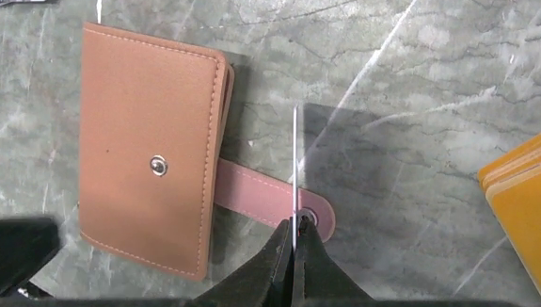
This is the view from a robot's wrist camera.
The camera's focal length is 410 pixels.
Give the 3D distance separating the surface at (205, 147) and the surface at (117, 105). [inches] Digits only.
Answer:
1.8
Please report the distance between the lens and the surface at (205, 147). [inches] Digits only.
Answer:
6.7
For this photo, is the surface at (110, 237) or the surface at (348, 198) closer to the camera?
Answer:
surface at (348, 198)
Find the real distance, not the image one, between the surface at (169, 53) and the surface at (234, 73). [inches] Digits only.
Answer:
1.0
